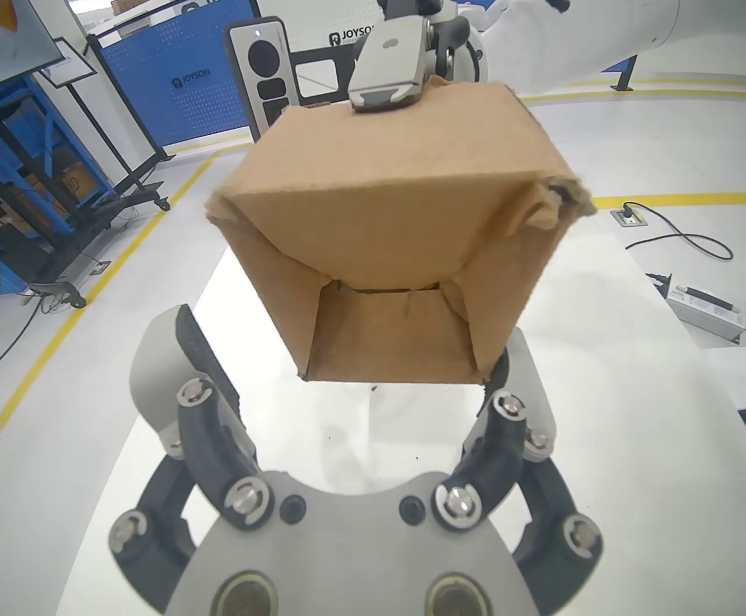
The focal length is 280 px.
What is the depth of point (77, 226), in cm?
181.9
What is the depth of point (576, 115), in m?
1.883
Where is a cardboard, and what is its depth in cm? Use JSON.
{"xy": [394, 244], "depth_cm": 6.9}
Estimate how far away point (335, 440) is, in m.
0.251
